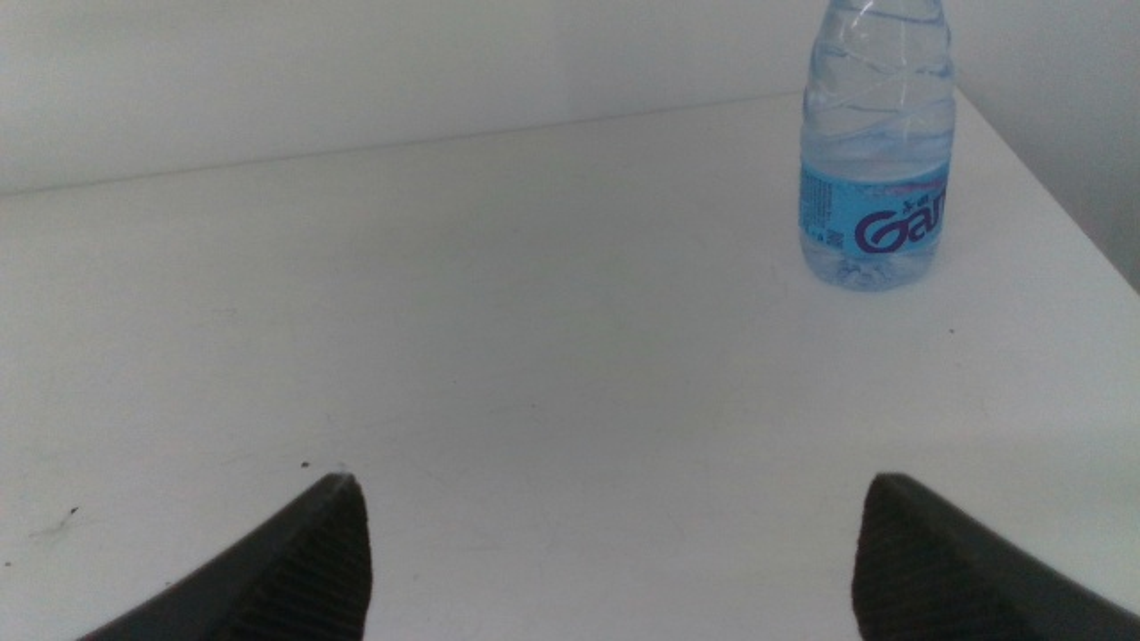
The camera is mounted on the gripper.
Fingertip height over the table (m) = 0.151
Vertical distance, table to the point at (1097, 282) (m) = 0.000
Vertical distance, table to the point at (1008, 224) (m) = 0.000
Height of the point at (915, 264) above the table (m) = 0.018
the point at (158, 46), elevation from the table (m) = 0.087
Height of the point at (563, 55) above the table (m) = 0.046
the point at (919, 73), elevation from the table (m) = 0.109
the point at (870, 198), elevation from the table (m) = 0.059
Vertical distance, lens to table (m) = 0.249
